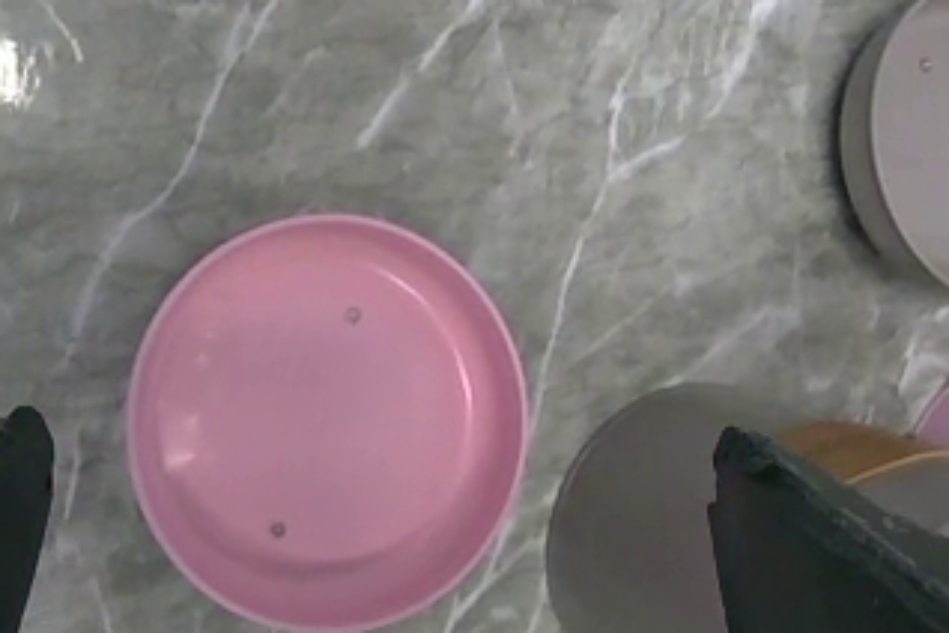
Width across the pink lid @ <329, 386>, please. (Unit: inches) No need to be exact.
4 in
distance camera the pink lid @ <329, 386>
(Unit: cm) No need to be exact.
33 cm
